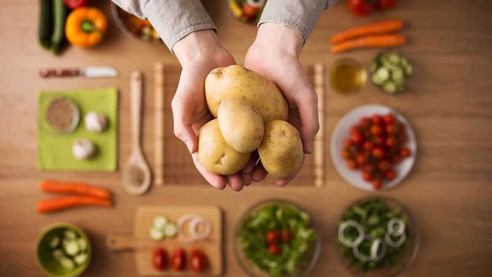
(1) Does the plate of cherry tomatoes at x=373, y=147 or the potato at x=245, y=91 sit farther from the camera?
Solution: The plate of cherry tomatoes
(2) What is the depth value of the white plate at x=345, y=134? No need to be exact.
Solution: 949 millimetres
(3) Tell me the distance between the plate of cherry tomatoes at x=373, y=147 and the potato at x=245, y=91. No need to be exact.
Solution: 476 millimetres
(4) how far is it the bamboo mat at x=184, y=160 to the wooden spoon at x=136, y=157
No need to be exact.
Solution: 117 millimetres
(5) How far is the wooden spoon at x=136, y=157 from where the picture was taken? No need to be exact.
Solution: 975 millimetres
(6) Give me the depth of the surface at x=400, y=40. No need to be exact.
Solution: 943 millimetres
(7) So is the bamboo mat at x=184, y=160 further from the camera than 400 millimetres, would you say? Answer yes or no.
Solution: Yes
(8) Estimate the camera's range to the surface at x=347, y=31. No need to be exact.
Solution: 952 millimetres
